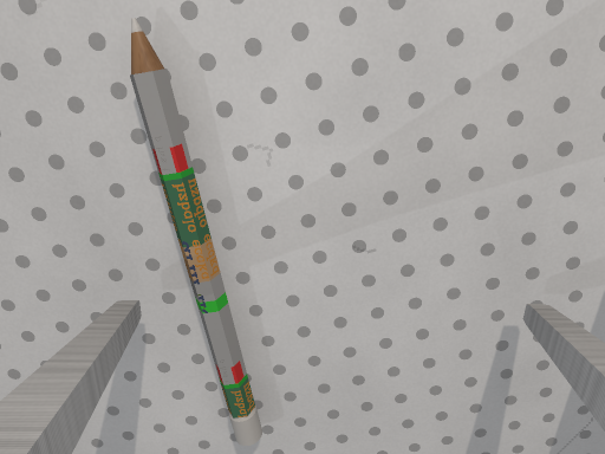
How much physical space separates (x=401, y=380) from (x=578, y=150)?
0.074 metres

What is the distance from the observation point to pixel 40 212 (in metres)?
0.105

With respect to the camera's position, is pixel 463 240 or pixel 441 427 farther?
pixel 441 427

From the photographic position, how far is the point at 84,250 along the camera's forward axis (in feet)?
0.357

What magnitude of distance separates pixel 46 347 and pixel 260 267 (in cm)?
6.3

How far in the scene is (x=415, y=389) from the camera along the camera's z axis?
12.7cm

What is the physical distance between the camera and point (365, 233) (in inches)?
4.25

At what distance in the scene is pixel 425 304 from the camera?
4.56 inches

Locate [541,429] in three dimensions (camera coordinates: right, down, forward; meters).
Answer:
(0.071, 0.061, 0.133)

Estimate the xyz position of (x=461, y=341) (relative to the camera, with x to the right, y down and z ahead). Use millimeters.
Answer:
(43, 31, 120)

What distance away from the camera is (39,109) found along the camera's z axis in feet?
0.315

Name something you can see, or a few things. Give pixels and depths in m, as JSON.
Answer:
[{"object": "pencil", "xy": [193, 231], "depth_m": 0.099}]

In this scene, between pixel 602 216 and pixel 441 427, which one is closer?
pixel 602 216

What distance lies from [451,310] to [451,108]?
0.052 metres

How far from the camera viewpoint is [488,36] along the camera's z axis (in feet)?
0.300

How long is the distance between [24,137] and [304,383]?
0.305 feet

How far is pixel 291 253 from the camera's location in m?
0.110

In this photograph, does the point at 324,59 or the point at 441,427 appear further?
the point at 441,427
